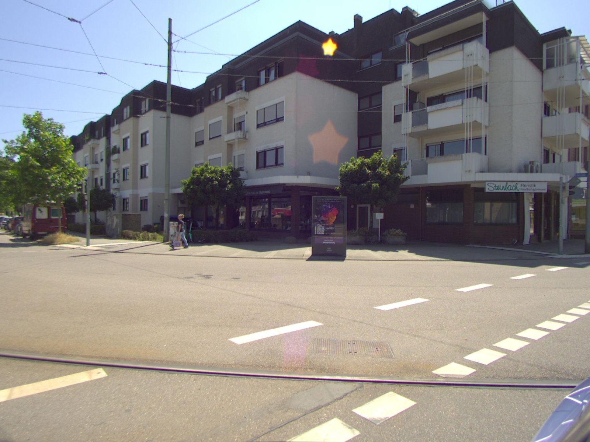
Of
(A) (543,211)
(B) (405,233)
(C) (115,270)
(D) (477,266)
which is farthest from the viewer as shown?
(A) (543,211)

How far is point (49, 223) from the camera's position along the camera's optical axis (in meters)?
23.2

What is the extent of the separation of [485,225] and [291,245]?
36.1 ft

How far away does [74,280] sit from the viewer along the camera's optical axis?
28.2 feet

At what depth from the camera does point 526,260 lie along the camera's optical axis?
14280 millimetres

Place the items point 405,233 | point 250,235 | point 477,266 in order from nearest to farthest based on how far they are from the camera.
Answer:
point 477,266 → point 405,233 → point 250,235

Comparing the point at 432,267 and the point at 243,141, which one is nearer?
the point at 432,267

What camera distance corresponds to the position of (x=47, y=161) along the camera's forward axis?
20.2m

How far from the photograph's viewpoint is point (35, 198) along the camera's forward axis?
69.1 feet

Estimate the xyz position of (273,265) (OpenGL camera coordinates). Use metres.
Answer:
(-0.69, -1.38, -11.76)

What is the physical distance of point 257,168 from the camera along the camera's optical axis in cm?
2542

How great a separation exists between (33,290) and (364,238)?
48.7 feet

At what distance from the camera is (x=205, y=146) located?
2954 centimetres

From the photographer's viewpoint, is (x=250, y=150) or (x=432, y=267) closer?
(x=432, y=267)

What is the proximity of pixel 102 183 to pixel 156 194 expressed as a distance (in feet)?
47.9

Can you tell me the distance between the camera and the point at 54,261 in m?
12.3

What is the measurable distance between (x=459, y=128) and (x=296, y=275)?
51.7ft

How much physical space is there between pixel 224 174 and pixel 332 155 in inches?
311

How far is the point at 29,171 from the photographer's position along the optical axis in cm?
2081

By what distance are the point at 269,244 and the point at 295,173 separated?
5436 millimetres

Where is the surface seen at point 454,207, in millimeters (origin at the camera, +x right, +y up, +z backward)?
(9425, 799, -22019)

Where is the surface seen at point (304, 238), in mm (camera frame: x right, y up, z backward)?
(551, -1057, -22659)

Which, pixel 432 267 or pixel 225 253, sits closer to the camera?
pixel 432 267
